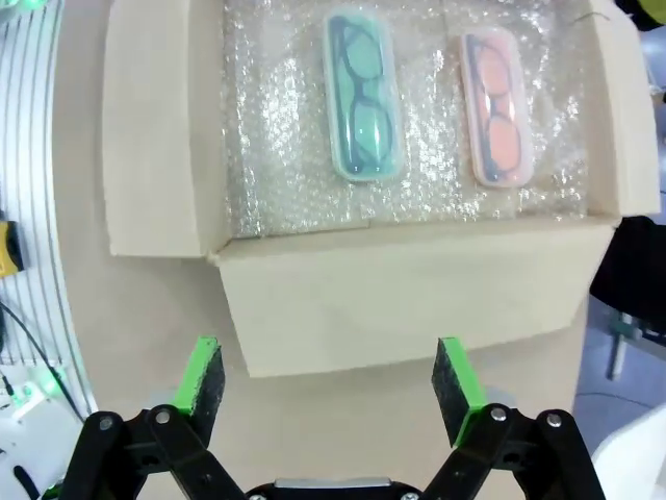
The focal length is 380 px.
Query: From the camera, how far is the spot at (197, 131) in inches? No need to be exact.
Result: In camera coordinates, the spot at (197, 131) has a depth of 9in.
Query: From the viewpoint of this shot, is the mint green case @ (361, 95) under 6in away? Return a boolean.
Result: False
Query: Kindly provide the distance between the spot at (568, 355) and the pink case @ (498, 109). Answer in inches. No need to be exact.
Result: The segment joining the spot at (568, 355) and the pink case @ (498, 109) has a length of 12in.
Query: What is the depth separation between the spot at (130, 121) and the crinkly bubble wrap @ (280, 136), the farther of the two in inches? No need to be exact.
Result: The crinkly bubble wrap @ (280, 136) is farther from the camera than the spot at (130, 121) by 3in.
